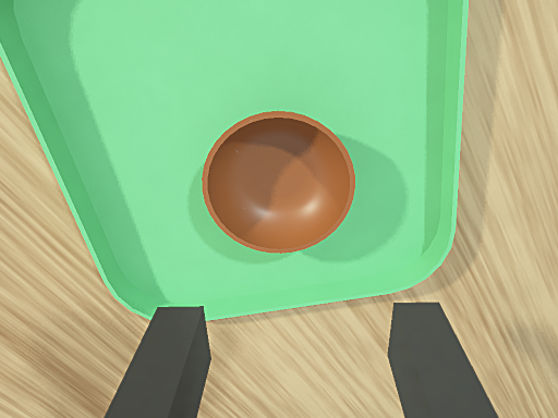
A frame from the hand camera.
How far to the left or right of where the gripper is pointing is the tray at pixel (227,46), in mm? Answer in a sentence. Measured left/right from the fingertips, the tray at pixel (227,46) sits 36 mm left.
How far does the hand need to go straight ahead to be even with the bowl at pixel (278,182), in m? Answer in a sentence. Ignoring sideways offset, the bowl at pixel (278,182) is ahead of the fingertips along the gripper's axis by 0.134 m.
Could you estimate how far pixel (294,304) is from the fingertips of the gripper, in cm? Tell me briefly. Pixel (294,304) sits 15.0 cm from the gripper's fingertips.
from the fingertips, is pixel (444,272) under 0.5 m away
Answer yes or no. Yes.
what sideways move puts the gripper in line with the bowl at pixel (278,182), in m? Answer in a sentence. For the fingers to line up with the bowl at pixel (278,182), the hand should shift 0.011 m left.
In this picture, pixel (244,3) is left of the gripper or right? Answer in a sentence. To line up with pixel (244,3), the gripper must shift left.
